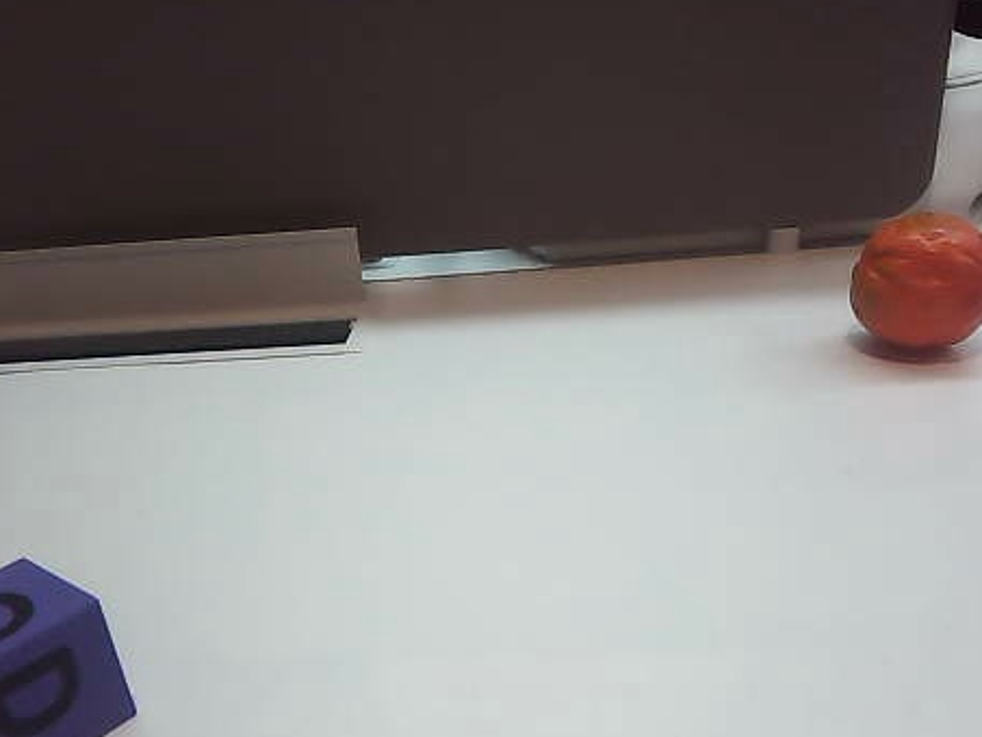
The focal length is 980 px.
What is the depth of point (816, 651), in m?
0.356
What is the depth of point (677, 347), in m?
0.617
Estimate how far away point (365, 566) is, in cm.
42.9
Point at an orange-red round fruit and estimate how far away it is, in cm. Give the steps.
Pixel: (926, 276)
Opposite edges: (925, 213), (925, 347)
Size in the image = 347 − 213 = 134 px
Real size ≈ 7.4 cm
Distance = focal length × real size / size in the image = 980 × 7.4 / 134 = 54.1 cm
